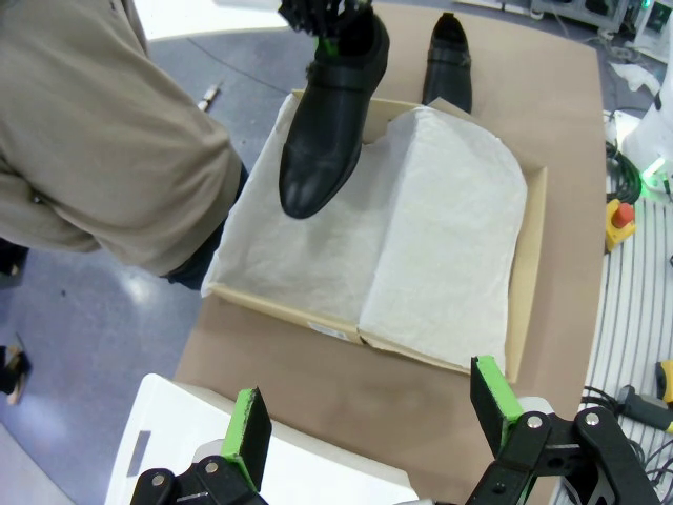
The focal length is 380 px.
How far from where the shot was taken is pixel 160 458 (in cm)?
46.0

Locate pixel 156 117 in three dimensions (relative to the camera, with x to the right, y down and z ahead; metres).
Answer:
(-0.292, -0.228, 0.542)

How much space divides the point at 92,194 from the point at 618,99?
2330 millimetres

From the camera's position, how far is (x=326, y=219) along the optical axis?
60.2 cm

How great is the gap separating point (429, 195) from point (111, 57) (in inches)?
19.43

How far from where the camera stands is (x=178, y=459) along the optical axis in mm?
472

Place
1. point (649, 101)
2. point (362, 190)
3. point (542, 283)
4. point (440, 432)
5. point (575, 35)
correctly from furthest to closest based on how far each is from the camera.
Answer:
point (575, 35)
point (649, 101)
point (362, 190)
point (542, 283)
point (440, 432)

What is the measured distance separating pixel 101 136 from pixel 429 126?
18.51 inches

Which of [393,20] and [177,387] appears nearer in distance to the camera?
[177,387]

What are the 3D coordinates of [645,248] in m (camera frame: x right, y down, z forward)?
(0.648, -0.020, 0.616)

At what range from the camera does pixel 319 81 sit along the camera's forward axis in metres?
0.38

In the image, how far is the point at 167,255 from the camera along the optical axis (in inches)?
27.35

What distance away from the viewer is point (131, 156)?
0.52 metres

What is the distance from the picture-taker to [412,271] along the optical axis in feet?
1.47

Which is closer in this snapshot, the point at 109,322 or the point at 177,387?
the point at 177,387

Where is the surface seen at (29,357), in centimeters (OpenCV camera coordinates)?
(-189.1, 60.9, 175.3)

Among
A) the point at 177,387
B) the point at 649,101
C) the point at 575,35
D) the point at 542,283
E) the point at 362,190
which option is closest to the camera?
the point at 177,387

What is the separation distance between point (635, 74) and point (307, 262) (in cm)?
228.6

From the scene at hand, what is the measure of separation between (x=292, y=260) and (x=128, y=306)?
150.2 centimetres

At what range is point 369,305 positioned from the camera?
419 mm

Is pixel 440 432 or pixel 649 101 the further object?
pixel 649 101

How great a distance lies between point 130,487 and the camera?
15.34 inches

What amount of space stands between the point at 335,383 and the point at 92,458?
1809mm
